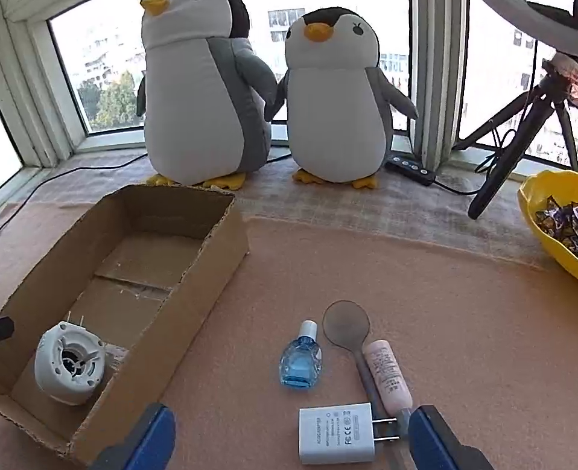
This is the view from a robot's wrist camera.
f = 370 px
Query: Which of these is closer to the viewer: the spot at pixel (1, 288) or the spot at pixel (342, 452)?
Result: The spot at pixel (342, 452)
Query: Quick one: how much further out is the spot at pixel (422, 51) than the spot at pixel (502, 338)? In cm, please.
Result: 12.7 cm
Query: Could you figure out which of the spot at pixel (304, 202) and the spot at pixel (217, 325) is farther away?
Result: The spot at pixel (304, 202)
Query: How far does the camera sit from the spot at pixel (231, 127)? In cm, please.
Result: 43.9 cm
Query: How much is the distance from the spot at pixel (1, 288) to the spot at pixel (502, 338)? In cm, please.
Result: 57.9 cm
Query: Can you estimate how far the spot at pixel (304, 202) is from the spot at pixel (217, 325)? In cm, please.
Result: 18.8 cm
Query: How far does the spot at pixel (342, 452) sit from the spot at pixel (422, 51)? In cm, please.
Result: 42.1 cm
